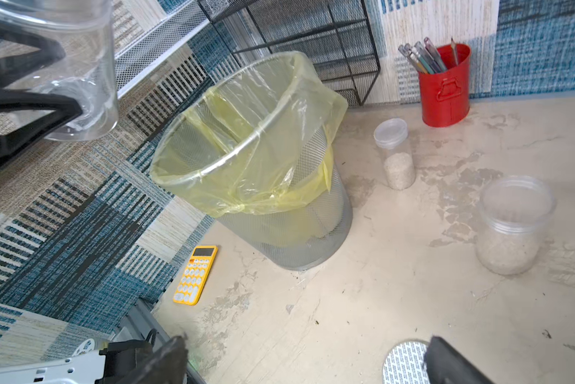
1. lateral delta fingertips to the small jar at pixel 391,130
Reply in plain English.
My estimate is 141 millimetres right.
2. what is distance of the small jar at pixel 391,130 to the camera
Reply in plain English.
Around 417 millimetres.
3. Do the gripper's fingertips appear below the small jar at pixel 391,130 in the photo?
Yes.
